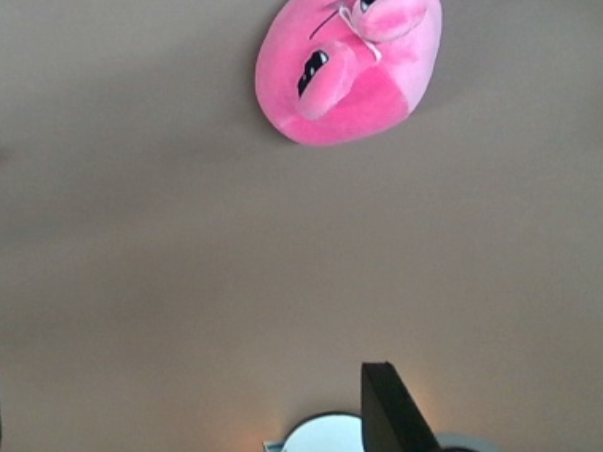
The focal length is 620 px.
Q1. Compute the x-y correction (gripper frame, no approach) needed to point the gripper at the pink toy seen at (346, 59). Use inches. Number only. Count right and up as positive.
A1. 4.3, 3.6

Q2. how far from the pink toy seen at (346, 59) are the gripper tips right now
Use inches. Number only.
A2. 13.6

